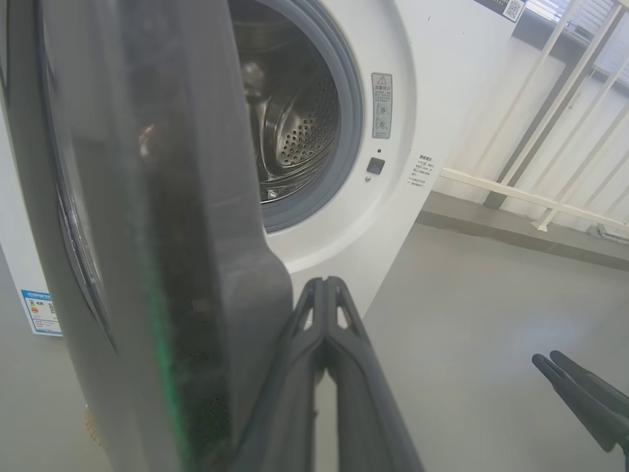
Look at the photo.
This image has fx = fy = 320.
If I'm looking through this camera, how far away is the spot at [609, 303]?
~119.2 cm

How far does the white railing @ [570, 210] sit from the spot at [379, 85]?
~145.7 cm

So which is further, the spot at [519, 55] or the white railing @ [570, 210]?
the white railing @ [570, 210]

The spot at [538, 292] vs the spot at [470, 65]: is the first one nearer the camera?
no

